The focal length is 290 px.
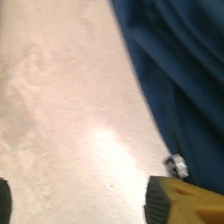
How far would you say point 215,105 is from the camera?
0.105 metres

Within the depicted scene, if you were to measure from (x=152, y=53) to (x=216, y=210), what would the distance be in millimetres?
61

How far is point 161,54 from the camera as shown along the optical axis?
0.367ft

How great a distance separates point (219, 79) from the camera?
0.341 ft

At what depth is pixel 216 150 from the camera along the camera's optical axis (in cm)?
10.4

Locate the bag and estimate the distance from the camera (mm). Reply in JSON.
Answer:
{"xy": [223, 60], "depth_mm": 100}

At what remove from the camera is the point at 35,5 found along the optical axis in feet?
0.695

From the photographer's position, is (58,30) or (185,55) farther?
(58,30)

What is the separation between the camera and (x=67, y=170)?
200 mm

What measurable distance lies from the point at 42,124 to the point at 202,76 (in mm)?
136

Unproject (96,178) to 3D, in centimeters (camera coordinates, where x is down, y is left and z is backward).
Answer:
(4.2, 1.0, -18.7)

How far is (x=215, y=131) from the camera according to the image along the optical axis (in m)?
0.107

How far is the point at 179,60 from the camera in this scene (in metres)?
0.110

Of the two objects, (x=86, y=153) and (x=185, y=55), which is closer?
(x=185, y=55)

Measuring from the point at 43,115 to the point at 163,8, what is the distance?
12.7cm

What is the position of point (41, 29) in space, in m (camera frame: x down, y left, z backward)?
(-0.063, 0.053, -0.209)

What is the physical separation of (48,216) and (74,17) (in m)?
0.145

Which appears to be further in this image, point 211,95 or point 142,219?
point 142,219
